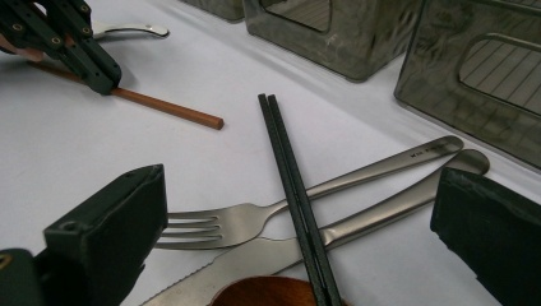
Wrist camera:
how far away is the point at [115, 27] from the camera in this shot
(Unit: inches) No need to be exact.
Around 12 in.
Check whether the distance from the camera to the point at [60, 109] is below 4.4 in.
No
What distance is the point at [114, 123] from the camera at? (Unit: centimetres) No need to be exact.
Close to 22 cm.
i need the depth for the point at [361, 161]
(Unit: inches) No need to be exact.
That's 7 in.
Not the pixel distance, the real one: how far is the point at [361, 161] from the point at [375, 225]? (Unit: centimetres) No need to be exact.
Around 4 cm, point to point.
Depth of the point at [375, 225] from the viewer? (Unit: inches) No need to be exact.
I'd say 5 in.
